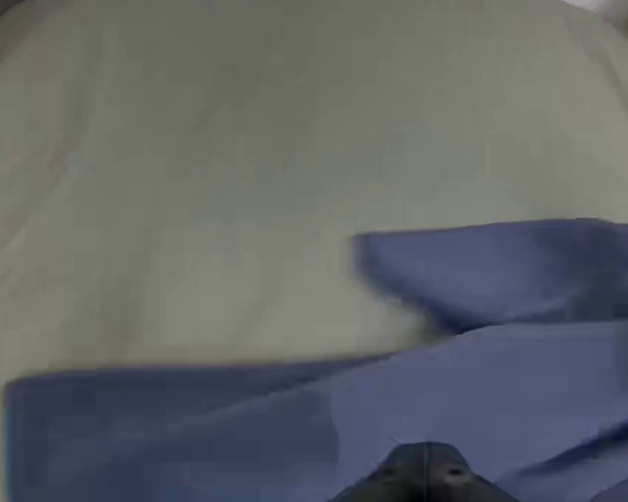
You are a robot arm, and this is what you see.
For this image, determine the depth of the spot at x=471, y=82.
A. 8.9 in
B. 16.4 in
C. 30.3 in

B

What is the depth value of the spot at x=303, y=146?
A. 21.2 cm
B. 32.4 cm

B

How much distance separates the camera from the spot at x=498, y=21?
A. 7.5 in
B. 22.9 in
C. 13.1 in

B

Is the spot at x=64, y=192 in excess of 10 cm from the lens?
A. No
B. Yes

B

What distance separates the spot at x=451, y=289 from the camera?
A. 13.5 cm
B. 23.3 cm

B

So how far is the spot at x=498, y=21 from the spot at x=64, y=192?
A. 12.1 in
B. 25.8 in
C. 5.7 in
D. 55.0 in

B

